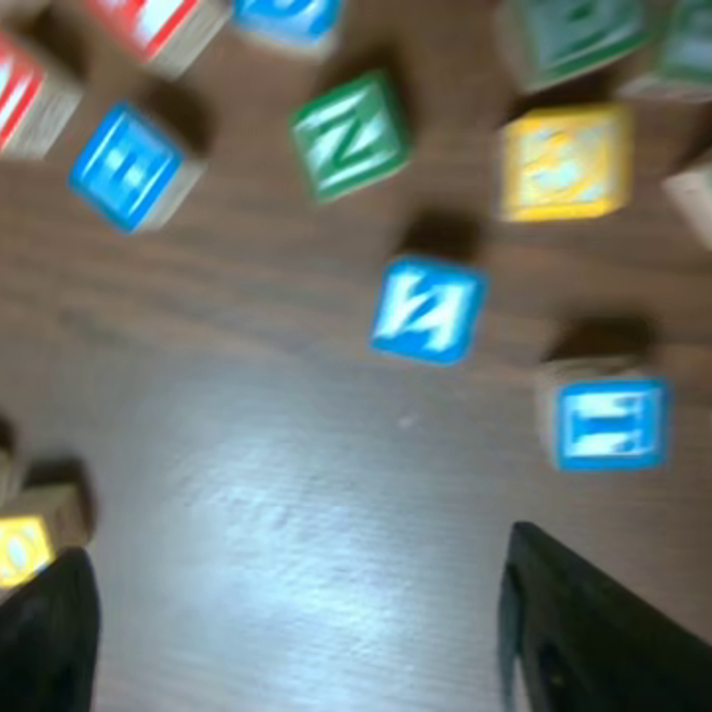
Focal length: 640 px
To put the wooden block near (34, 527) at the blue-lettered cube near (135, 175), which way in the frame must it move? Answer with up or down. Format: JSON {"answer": "up"}
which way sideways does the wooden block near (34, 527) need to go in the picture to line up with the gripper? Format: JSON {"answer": "right"}
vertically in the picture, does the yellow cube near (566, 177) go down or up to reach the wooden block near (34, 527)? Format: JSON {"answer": "down"}
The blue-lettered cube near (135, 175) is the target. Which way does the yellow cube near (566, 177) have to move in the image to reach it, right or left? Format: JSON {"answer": "left"}
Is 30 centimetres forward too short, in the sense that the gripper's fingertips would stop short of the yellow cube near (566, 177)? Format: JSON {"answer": false}
